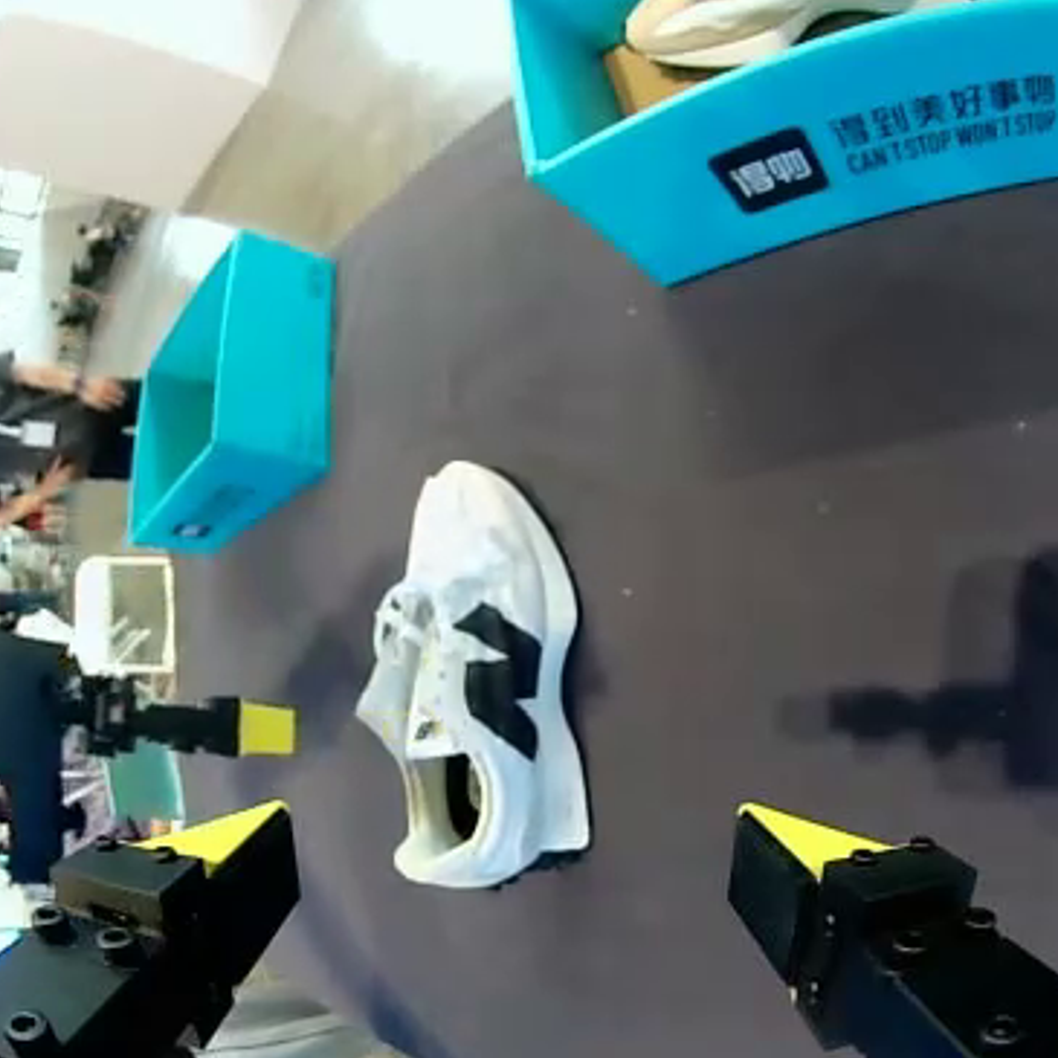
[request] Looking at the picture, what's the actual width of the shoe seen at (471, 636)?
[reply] 0.128 m
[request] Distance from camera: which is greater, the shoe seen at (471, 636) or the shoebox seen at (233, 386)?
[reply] The shoebox
